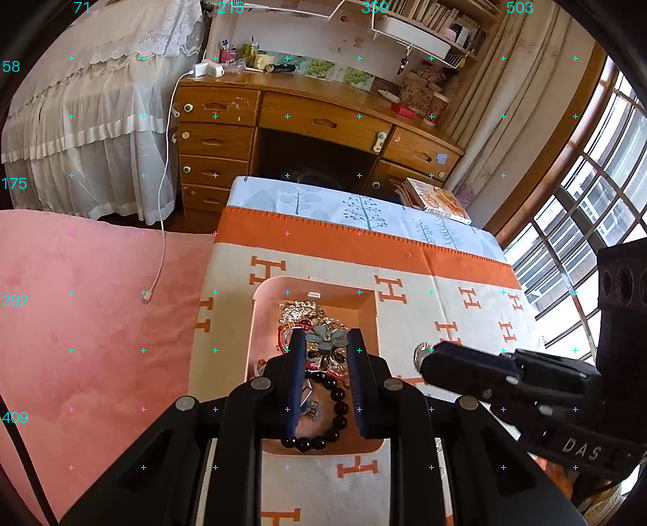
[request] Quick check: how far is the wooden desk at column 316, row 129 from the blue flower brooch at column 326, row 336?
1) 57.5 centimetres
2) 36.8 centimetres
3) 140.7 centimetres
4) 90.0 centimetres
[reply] 4) 90.0 centimetres
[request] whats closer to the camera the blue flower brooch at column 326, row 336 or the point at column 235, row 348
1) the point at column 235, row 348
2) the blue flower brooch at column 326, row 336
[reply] 2) the blue flower brooch at column 326, row 336
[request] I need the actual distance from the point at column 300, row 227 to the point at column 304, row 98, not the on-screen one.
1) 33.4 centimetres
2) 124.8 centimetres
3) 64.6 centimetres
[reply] 3) 64.6 centimetres
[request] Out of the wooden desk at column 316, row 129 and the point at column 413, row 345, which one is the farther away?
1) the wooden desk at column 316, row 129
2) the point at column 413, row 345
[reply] 1) the wooden desk at column 316, row 129
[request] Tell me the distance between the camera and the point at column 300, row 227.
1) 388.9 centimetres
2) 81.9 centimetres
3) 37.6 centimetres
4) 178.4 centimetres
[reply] 3) 37.6 centimetres
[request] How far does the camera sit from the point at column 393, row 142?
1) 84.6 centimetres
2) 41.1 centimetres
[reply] 1) 84.6 centimetres
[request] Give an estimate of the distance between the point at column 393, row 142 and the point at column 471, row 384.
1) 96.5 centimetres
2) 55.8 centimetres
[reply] 1) 96.5 centimetres
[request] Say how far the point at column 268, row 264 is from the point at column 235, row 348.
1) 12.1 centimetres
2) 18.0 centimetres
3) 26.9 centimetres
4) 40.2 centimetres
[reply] 1) 12.1 centimetres
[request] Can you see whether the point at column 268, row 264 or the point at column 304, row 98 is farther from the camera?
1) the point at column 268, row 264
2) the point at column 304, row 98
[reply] 2) the point at column 304, row 98
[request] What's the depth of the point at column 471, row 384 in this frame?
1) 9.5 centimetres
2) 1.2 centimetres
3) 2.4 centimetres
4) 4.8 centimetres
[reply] 1) 9.5 centimetres
